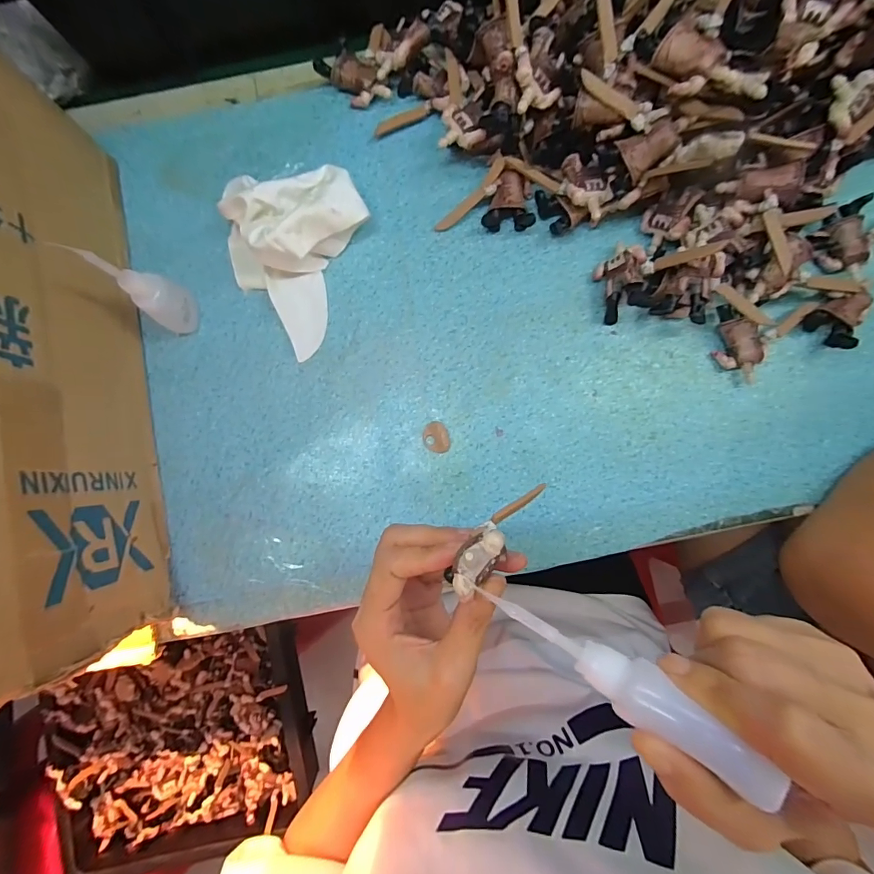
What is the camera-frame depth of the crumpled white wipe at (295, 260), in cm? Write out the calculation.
Opposite edges: (301, 173), (300, 362)
Real span across the view ≈ 14.2 cm
Span in the image = √((301 - 300)² + (362 - 173)²) = 189 px
Focal length ≈ 420 px
Distance from the camera = focal length × real span / span in the image = 420 × 14.2 / 189 = 31.6 cm
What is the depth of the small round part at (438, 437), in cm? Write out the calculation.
Opposite edges: (436, 421), (437, 453)
Real span across the view ≈ 2.5 cm
Span in the image = √((437 - 436)² + (453 - 421)²) = 32 px
Distance from the camera = focal length × real span / span in the image = 420 × 2.5 / 32 = 32.8 cm
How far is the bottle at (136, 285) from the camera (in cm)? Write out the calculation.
Opposite edges: (51, 243), (189, 334)
Real span across the view ≈ 11.3 cm
Span in the image = √((189 - 51)² + (334 - 243)²) = 165 px
Distance from the camera = focal length × real span / span in the image = 420 × 11.3 / 165 = 28.8 cm
